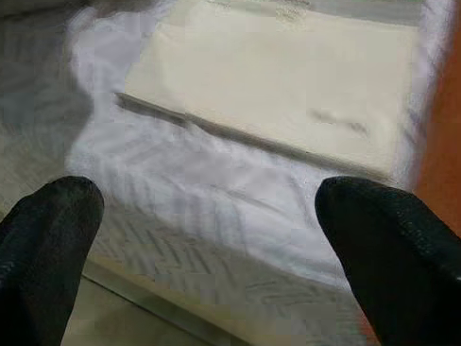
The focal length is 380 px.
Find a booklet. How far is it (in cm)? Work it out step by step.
Position in the image: (284, 49)
Edge pixels: (179, 0), (412, 62)
Size in the image = sqrt((412 - 179)**2 + (62 - 0)**2) = 241 px
True size ~ 21.7 cm
Depth = focal length * true size / size in the image = 380 * 21.7 / 241 = 34.2 cm
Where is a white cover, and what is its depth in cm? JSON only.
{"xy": [3, 107], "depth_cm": 32.6}
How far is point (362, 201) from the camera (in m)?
0.081
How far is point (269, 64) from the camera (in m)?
0.321
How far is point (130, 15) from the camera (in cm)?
36.1
